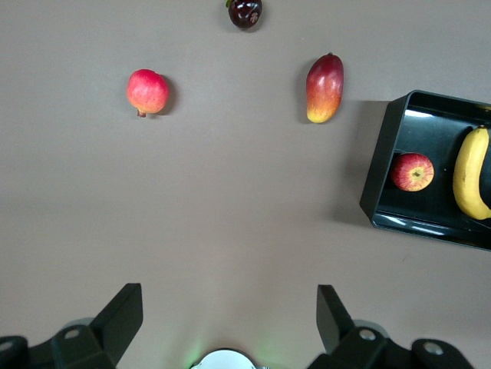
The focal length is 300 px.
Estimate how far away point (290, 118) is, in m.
0.598
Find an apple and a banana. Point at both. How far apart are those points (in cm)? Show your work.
Apple: at (411, 172), depth: about 54.6 cm
Banana: at (471, 155), depth: about 56.0 cm
Difference in the image plane: about 12.7 cm
Depth difference = 56.0 - 54.6 = 1.4 cm
Total distance = sqrt(difference in the image plane^2 + depth difference^2) = sqrt(12.7^2 + 1.4^2) = 12.8 cm
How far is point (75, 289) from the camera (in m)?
0.710
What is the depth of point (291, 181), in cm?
62.6
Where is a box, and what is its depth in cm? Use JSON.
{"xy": [426, 123], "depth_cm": 59.0}
